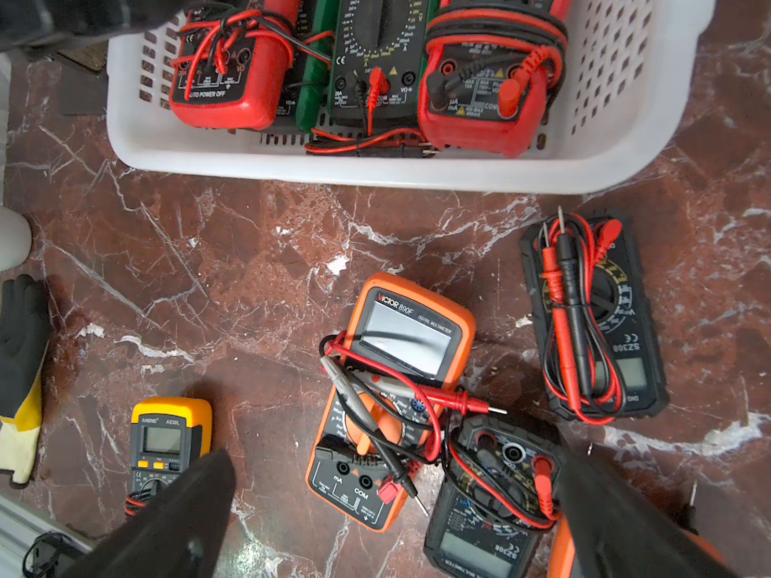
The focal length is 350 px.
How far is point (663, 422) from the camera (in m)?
0.225
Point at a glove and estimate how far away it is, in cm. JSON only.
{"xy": [5, 366], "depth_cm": 42.8}
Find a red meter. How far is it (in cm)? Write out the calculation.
Location: (497, 36)
Edges: (427, 34), (563, 61)
Span in pixels = sqrt((563 - 427)^2 + (61 - 34)^2) = 139 px
Real span: about 8.1 cm
Depth = focal length * real span / span in pixels = 350 * 8.1 / 139 = 20.4 cm
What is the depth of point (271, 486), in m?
0.328
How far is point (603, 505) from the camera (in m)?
0.079
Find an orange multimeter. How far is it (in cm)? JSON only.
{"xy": [411, 332], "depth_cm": 23.2}
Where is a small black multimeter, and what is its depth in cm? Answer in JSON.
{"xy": [473, 544], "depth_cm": 23.1}
